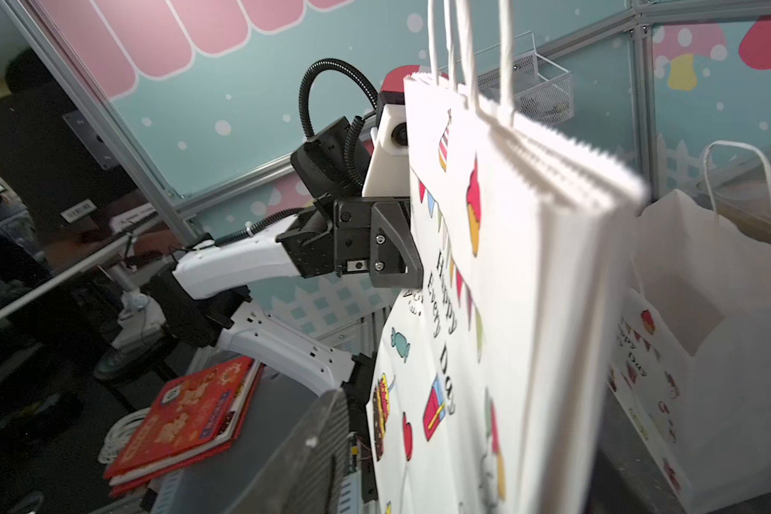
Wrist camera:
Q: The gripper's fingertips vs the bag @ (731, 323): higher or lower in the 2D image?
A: Lower
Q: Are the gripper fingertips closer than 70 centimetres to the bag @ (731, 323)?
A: Yes
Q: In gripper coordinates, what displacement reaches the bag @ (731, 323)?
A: Right by 25.3 centimetres, down by 12.6 centimetres, forward by 17.6 centimetres
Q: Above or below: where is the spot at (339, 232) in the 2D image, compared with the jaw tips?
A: Above
